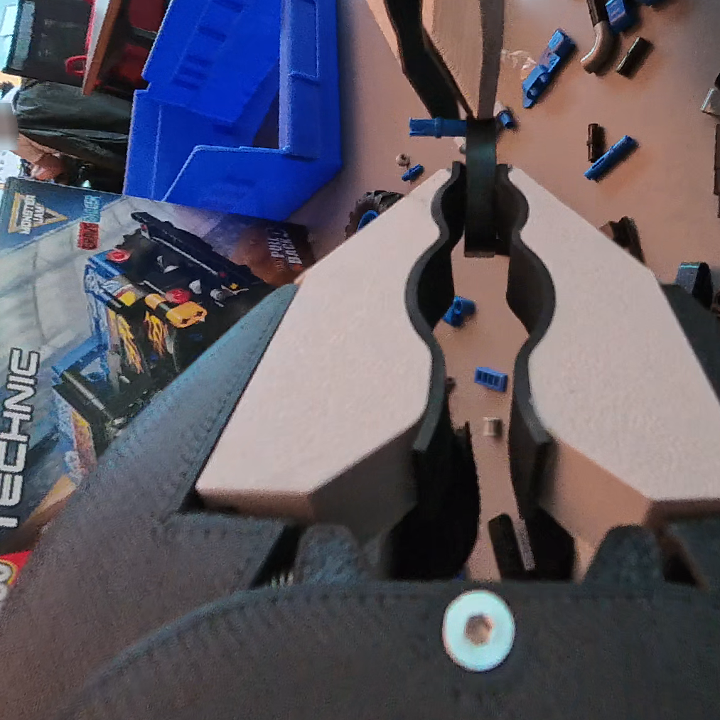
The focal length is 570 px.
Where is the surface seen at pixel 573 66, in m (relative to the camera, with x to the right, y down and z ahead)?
(0.094, -0.131, 0.221)

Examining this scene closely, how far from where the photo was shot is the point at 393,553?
279 mm

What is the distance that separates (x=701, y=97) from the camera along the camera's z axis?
6.63 inches

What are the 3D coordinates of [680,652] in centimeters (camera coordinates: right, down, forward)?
(2.7, 2.4, 5.0)

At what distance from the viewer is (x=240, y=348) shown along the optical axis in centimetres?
9.0

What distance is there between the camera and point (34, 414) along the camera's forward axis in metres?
0.314

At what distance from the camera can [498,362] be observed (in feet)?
0.879

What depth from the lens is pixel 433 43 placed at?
0.418ft

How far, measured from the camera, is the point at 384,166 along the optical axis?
0.365 metres

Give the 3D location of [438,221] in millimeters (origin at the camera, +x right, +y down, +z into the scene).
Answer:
(15, -27, 107)

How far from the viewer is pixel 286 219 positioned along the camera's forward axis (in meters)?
0.505

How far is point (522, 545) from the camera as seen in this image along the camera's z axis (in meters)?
0.254
